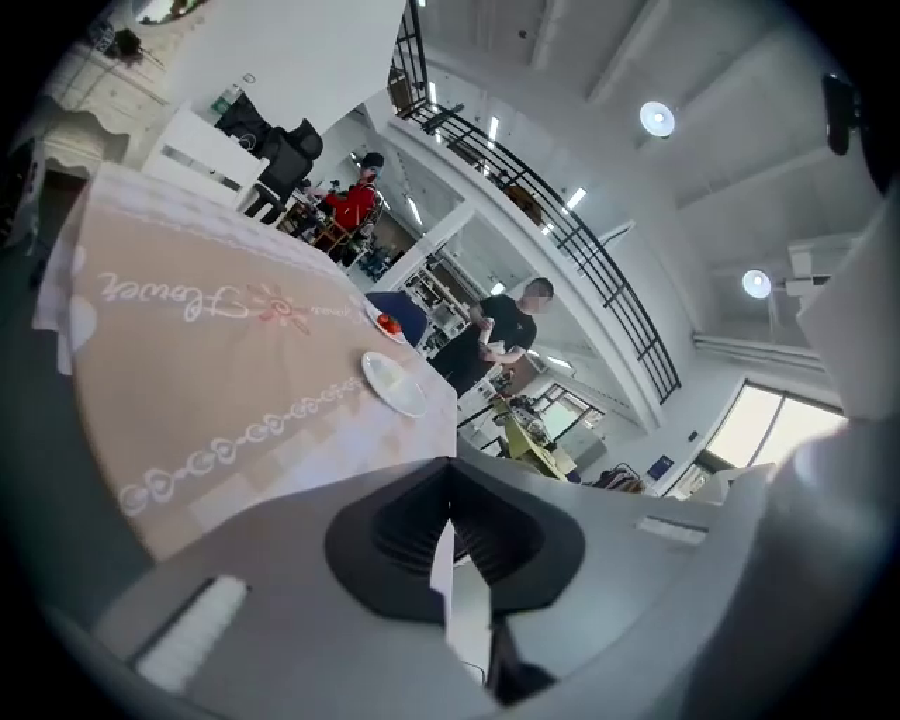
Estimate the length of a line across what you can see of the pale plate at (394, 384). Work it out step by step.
Physical size ~ 14.9 cm
Edge pixels: (364, 354), (423, 414)
Size in the image = sqrt((423 - 364)**2 + (414 - 354)**2) = 84 px
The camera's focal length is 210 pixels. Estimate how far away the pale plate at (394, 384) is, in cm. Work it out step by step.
Depth = focal length * physical size / size in the image = 210 * 14.9 / 84 = 37.2 cm
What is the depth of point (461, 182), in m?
2.639
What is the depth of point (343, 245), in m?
1.715
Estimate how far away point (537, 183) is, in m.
2.887
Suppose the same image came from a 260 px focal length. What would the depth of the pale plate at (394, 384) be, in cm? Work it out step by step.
Depth = focal length * physical size / size in the image = 260 * 14.9 / 84 = 46.1 cm
